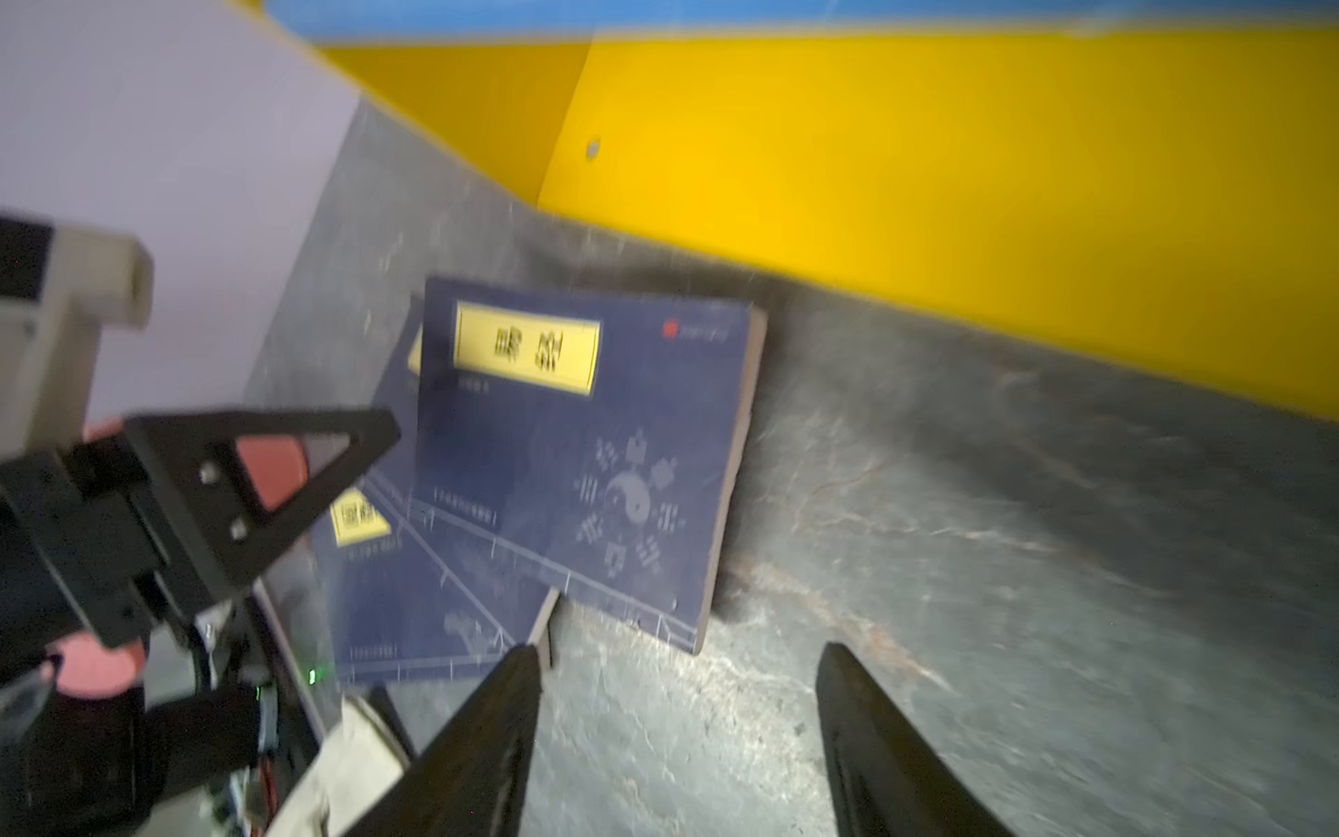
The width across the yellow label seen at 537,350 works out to 3.2 centimeters.
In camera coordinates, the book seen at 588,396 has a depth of 22.3 centimeters.
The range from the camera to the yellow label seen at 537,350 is 24.0 centimeters.
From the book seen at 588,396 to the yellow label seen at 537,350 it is 4.0 centimeters.
